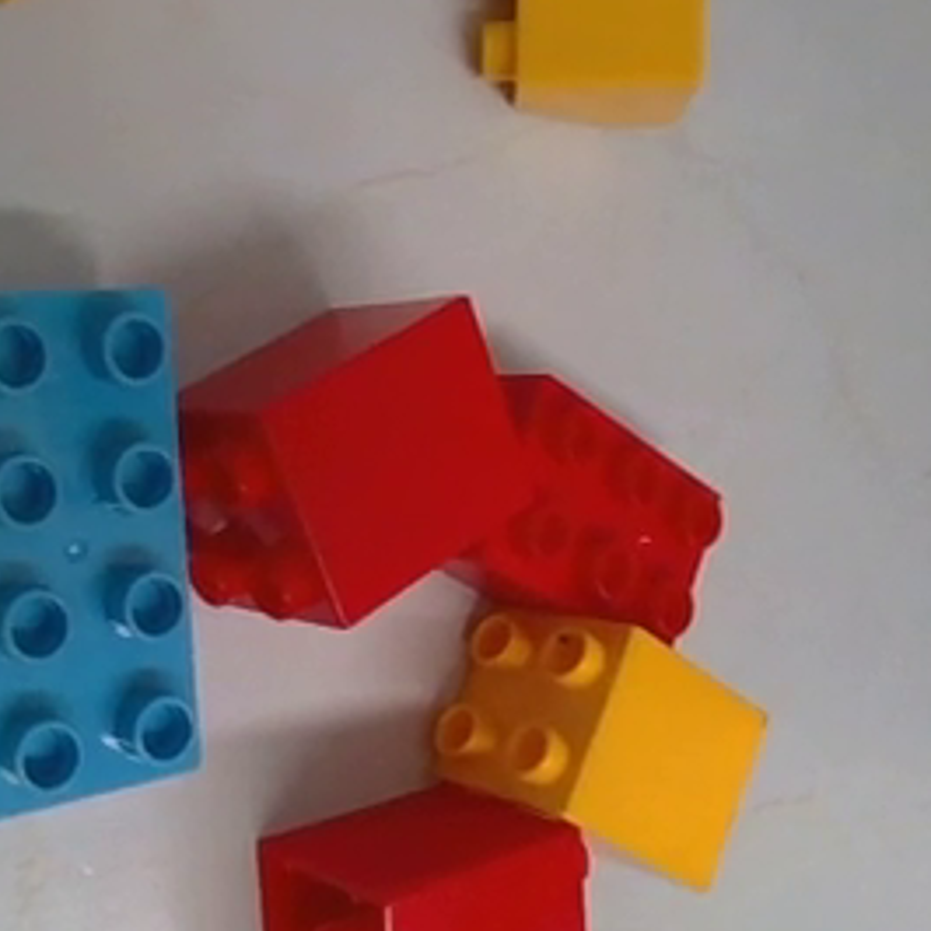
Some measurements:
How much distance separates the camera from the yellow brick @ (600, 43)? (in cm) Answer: Roughly 21.4 cm.
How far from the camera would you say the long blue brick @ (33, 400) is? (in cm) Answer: Roughly 16.5 cm from the viewpoint.
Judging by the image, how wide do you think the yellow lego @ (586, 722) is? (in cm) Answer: 3.0 cm
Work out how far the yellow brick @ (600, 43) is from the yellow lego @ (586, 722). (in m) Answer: Looks like 0.105 m.
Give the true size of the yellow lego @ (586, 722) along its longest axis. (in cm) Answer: I make the yellow lego @ (586, 722) about 4.8 cm.
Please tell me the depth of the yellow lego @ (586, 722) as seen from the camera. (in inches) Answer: Depth: 8.2 in.
